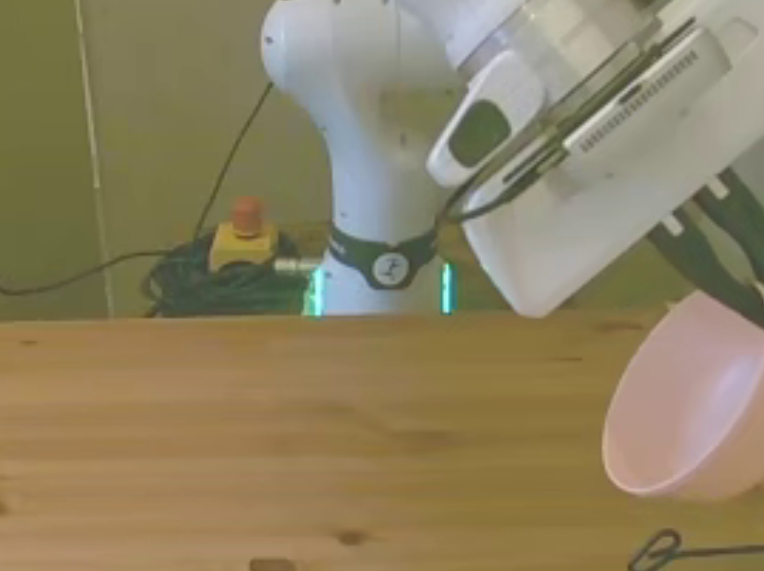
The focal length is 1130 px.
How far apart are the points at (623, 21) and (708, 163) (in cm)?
8.2
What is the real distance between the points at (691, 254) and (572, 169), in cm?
7.4
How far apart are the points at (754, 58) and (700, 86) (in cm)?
2.7
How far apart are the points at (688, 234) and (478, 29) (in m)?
0.147
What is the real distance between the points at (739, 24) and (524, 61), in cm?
10.6
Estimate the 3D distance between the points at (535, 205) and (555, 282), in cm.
4.0
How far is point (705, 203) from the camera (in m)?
0.559
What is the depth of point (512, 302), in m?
0.576
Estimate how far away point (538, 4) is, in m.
0.524
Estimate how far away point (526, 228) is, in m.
0.569
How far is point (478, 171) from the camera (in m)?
0.556
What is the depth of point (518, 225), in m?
0.572
